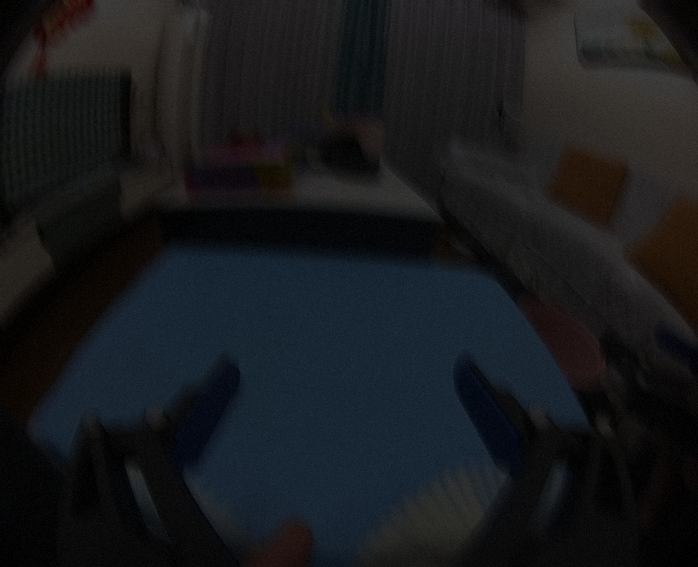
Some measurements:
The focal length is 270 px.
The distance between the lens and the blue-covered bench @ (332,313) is 36.7 centimetres.
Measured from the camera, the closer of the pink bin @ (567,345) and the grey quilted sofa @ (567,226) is the pink bin.
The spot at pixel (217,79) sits 162.1 centimetres from the camera.
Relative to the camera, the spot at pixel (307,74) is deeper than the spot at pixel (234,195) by 120.1 centimetres.
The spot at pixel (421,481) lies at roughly 17.8 centimetres from the camera.
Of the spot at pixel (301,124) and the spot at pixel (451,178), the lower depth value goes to the spot at pixel (451,178).
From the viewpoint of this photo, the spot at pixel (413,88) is 176.1 centimetres away.
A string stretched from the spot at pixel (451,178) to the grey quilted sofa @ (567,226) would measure 110.2 centimetres.
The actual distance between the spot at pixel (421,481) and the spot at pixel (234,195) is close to 54.8 centimetres.
